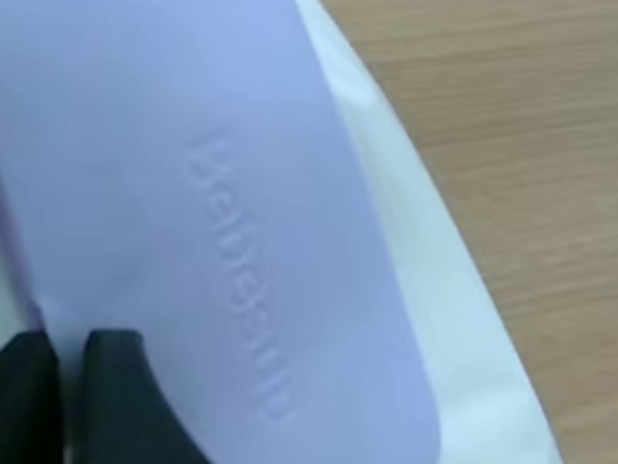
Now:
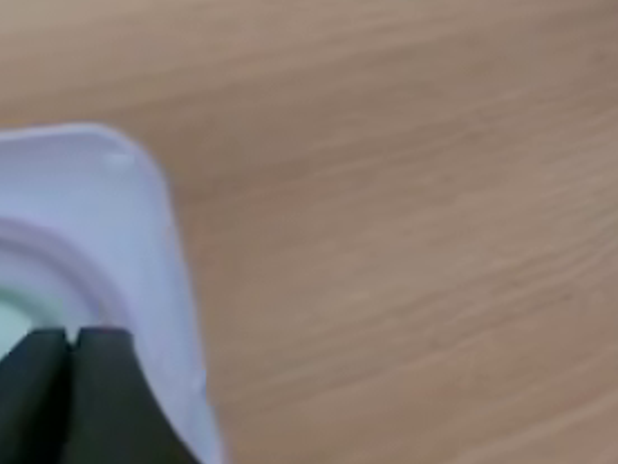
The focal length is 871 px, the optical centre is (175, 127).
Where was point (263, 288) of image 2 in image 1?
[532, 214]
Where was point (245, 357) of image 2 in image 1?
[515, 268]
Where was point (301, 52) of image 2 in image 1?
[573, 23]
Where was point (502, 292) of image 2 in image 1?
out of view
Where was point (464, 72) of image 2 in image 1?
out of view
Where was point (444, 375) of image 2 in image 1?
out of view
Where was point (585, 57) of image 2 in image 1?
out of view
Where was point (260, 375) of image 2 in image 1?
[526, 284]
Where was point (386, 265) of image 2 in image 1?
out of view
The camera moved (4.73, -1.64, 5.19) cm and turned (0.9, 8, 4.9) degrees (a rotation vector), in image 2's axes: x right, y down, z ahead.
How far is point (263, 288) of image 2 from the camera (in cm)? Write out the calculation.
Same point in image 1: (532, 214)
Lens distortion: small
With the camera's turn undone = (532, 214) rotated by (-0.9, -8, -4.9) degrees = (404, 199)
Shift in x = 404 - 263 = 141 px
Pixels from centre = 404 - 175 = 229 px
Depth = (focal length * move right - pixels from centre * move ahead) / shift = (871 * 4.73 - 229 * 5.19) / 141 = (4119.83 - 1188.51) / 141 = 2931.32 / 141 = 20.8 cm
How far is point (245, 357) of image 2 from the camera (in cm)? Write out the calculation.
Same point in image 1: (515, 268)
Lens distortion: small
With the camera's turn undone = (515, 268) rotated by (-0.9, -8, -4.9) degrees = (393, 252)
Shift in x = 393 - 245 = 148 px
Pixels from centre = 393 - 175 = 218 px
Depth = (focal length * move right - pixels from centre * move ahead) / shift = (871 * 4.73 - 218 * 5.19) / 148 = (4119.83 - 1131.42) / 148 = 2988.41 / 148 = 20.2 cm
